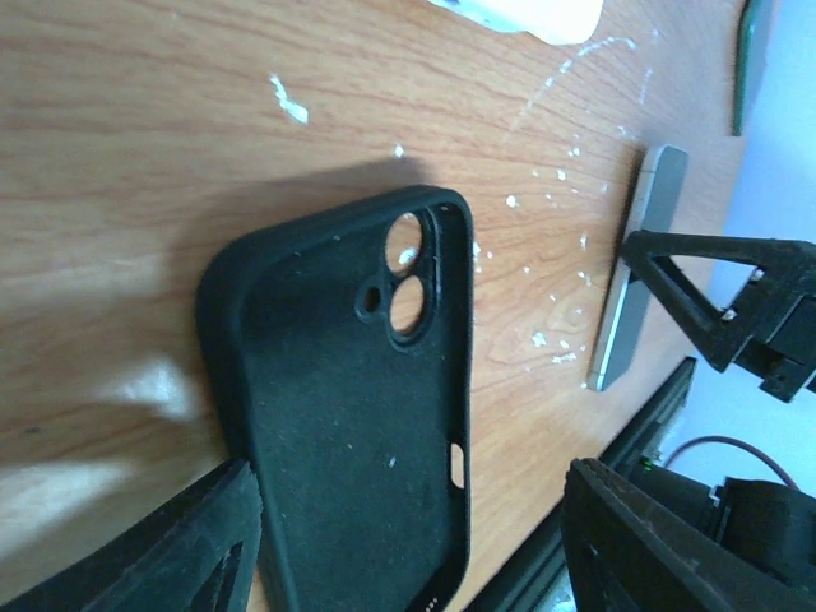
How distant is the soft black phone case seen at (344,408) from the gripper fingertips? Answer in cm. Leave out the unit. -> 3.3
